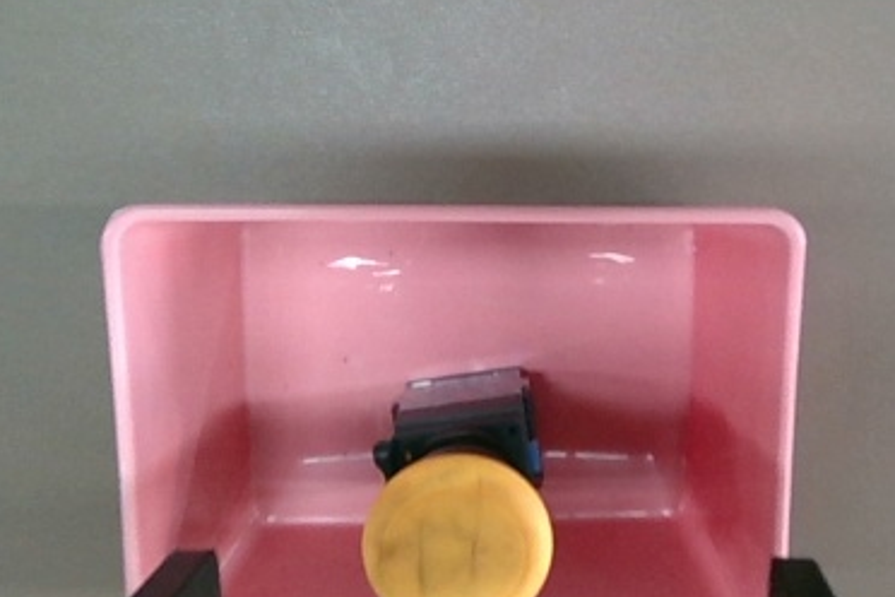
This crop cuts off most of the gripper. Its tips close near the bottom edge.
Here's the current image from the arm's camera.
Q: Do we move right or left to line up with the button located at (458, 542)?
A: left
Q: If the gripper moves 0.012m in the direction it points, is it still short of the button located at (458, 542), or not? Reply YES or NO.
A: YES
